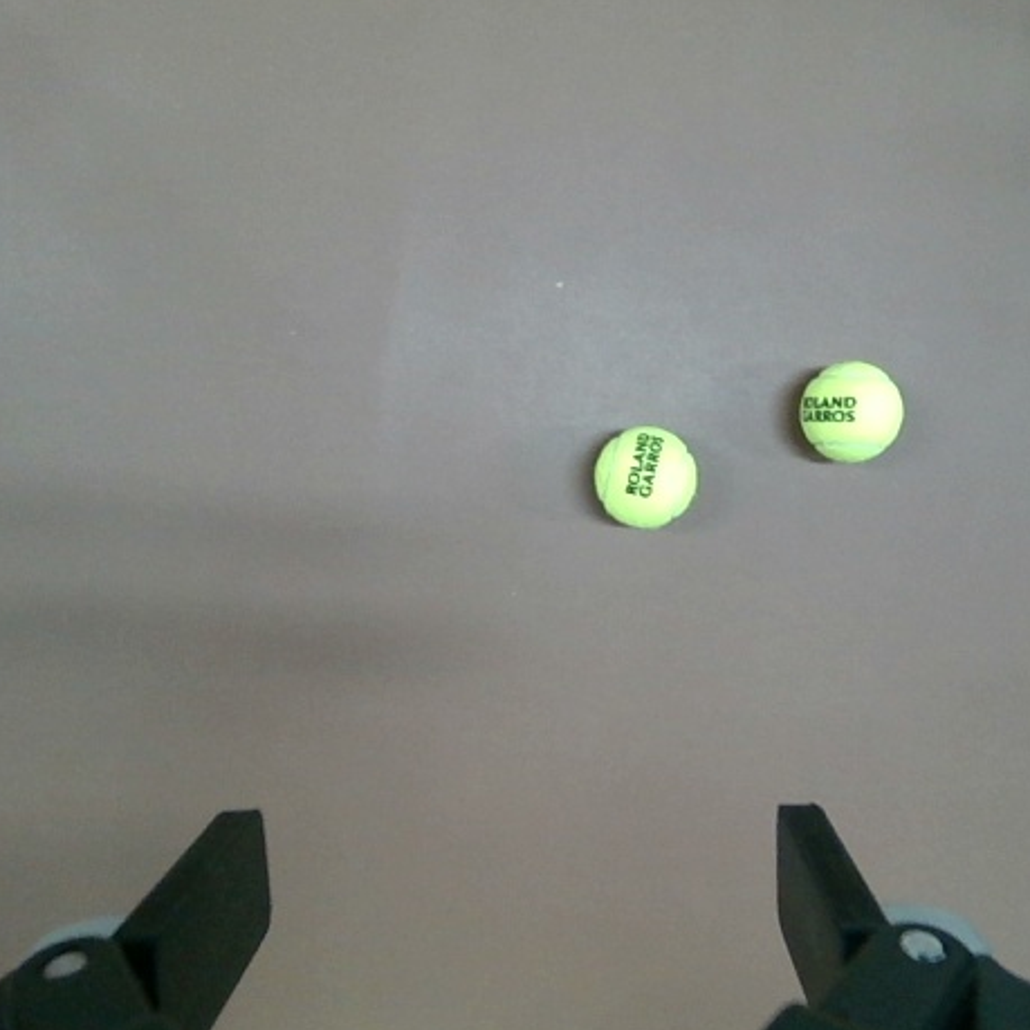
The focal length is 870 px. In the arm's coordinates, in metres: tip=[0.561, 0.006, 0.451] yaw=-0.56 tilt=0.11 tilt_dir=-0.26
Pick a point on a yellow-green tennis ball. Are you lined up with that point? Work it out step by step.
Yellow-green tennis ball: pixel (647, 479)
Going straight down, the gripper lands at: (492, 538)
Error right in the picture ≈ 0.098 m
Error up in the picture ≈ 0.043 m
Picture right, in the arm's axes = (cos(yaw), sin(yaw)) = (cos(-0.56), sin(-0.56)) = (0.847, -0.531)
Picture up, in the arm's axes = (-sin(yaw), cos(yaw)) = (0.531, 0.847)
Move = error right * picture right + error up * picture up = 0.098 * (0.847, -0.531) + 0.043 * (0.531, 0.847) = (0.106, -0.016) m
Goal = tip + move = (0.561, 0.006) + (0.106, -0.016) = (0.667, -0.010) m
Length of the move = sqrt(0.106^2 + (-0.016)^2) = 0.107 m
Lined up (within 0.02 m)? 0.107 >= 0.02, so no
